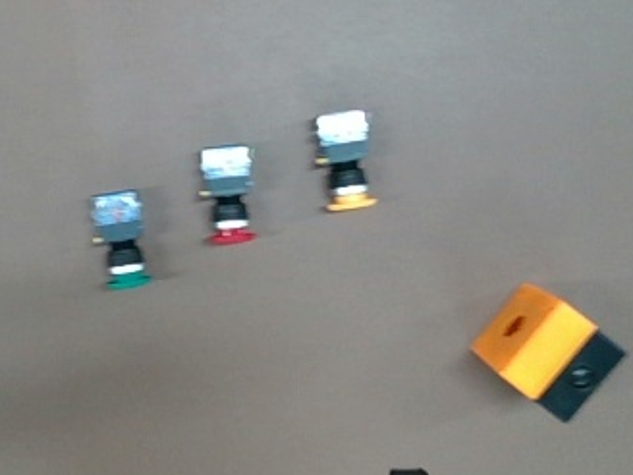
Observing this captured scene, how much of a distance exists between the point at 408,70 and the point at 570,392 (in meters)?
0.28

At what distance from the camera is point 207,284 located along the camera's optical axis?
24.56 inches

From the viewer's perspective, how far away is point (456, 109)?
625 millimetres

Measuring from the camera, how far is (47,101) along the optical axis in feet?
1.93

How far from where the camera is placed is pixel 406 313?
645 millimetres

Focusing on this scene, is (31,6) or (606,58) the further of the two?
(606,58)

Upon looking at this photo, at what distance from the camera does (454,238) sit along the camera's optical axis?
25.21 inches

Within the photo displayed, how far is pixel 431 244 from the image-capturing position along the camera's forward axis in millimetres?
639

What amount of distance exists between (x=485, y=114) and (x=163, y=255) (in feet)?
0.95

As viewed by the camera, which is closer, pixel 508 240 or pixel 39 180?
pixel 39 180

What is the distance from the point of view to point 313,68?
1.994ft

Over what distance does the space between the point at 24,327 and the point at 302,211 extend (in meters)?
0.26

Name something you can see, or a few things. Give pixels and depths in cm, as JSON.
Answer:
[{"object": "buttons", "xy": [232, 174], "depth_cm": 58.7}]

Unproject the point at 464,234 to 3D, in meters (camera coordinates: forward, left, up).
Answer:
(0.640, -0.120, 0.003)

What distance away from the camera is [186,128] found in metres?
0.60

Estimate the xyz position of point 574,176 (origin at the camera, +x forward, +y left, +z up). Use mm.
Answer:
(643, -209, 51)

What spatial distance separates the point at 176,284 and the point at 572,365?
0.31 m
